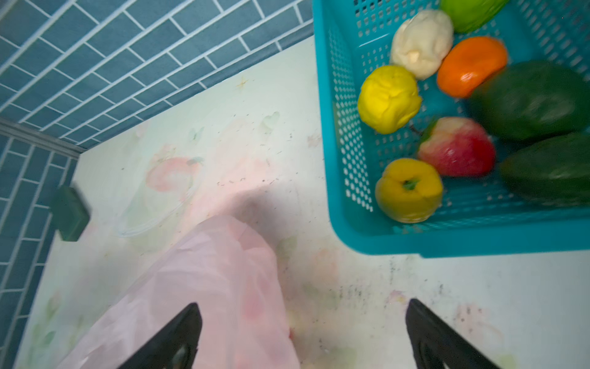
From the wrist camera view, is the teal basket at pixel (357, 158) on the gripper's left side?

No.

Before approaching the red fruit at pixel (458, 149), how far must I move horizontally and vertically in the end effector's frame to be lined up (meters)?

Right: 0.159 meters, then up: 0.031 meters.

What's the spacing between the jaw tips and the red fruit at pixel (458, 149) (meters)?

Approximately 0.213 meters.

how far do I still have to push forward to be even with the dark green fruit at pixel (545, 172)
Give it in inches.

Approximately 3.8 inches.

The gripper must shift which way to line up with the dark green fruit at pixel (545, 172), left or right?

Right.

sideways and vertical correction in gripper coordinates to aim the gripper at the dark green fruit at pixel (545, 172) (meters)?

Right: 0.205 meters, then up: 0.025 meters.

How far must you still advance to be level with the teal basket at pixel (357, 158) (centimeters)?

Approximately 17.5 centimeters.

